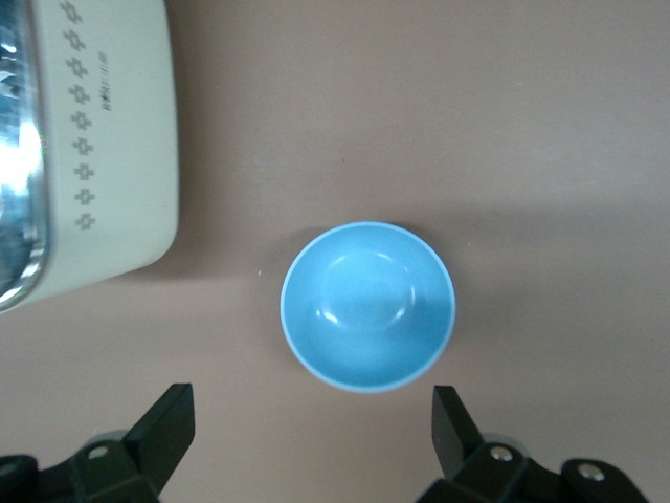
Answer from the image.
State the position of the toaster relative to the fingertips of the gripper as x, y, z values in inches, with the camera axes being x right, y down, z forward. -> [-4.8, -4.4, 2.0]
